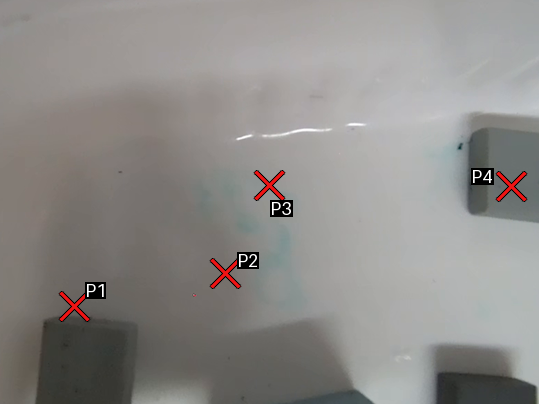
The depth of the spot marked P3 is 0.141 meters.
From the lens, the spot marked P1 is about 0.127 meters away.
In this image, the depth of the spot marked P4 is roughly 0.147 meters.
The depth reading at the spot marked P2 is 0.136 meters.
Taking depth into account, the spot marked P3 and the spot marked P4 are 0.070 meters apart.
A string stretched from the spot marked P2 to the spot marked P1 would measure 0.044 meters.
